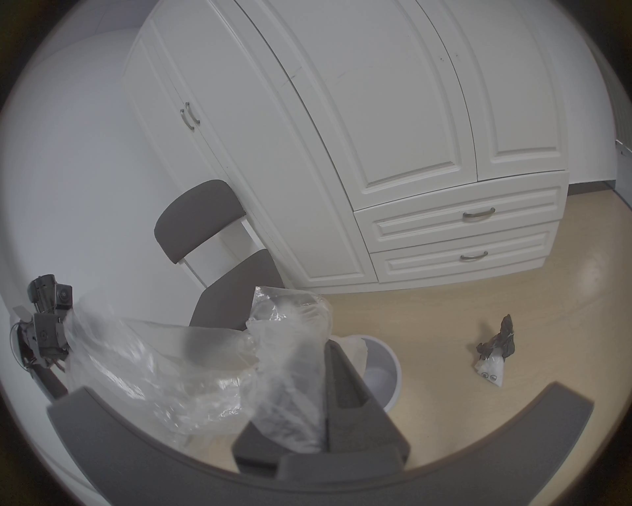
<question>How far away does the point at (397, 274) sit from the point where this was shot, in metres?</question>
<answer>about 0.678 m</answer>
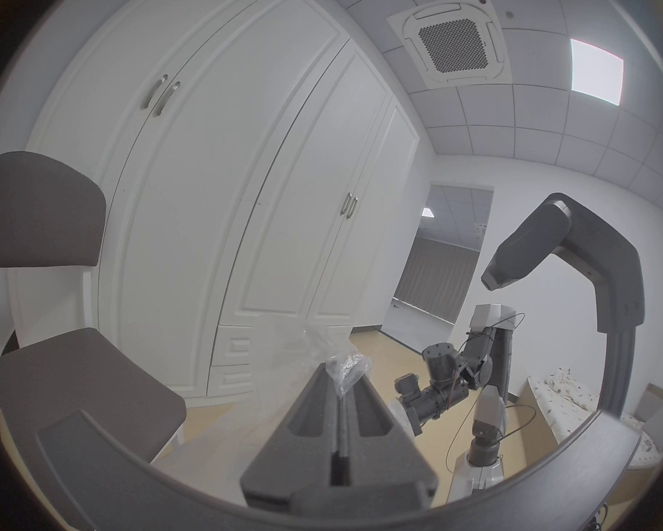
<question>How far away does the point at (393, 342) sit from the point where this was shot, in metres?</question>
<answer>about 2.410 m</answer>
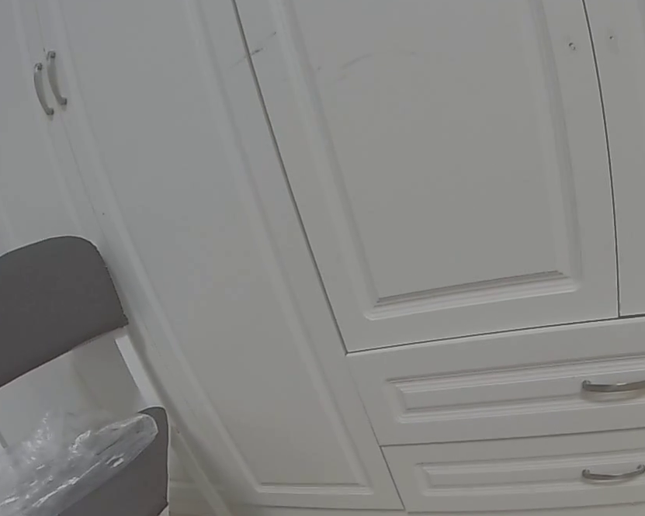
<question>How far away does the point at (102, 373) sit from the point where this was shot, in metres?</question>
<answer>about 0.896 m</answer>
